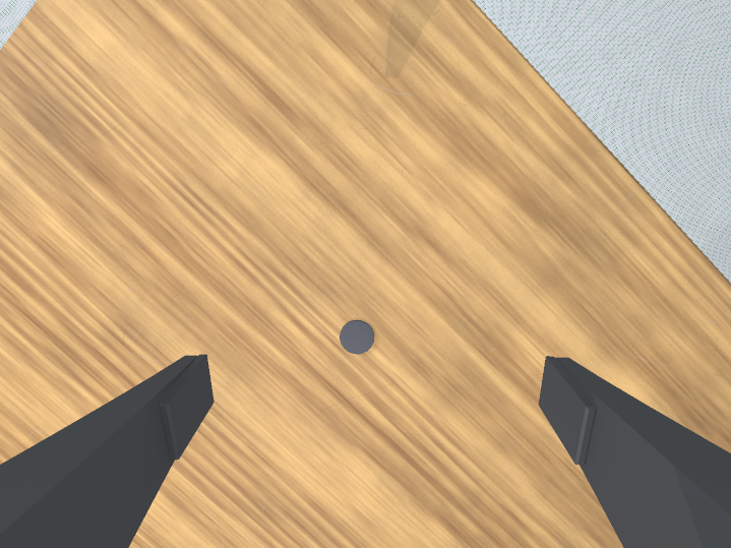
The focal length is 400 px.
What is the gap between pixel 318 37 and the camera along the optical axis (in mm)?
222

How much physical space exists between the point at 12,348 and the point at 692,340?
0.42 metres

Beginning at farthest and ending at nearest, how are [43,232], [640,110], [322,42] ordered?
[640,110]
[43,232]
[322,42]

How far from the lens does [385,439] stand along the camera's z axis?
257 millimetres

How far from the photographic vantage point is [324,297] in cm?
24.4

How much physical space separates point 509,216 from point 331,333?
0.13 metres

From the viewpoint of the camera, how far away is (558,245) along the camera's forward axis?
9.22 inches

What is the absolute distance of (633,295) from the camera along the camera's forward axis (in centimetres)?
23.7

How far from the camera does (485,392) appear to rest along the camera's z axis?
250mm

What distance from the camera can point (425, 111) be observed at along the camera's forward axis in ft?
0.74

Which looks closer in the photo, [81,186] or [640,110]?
[81,186]

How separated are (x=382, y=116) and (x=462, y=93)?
4.5 cm

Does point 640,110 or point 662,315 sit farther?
point 640,110

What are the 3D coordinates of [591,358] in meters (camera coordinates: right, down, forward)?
(0.136, 0.051, 0.244)

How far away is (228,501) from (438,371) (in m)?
0.17

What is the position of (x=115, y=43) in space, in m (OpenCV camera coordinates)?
(-0.141, -0.130, 0.226)

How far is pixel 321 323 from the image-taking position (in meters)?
0.25
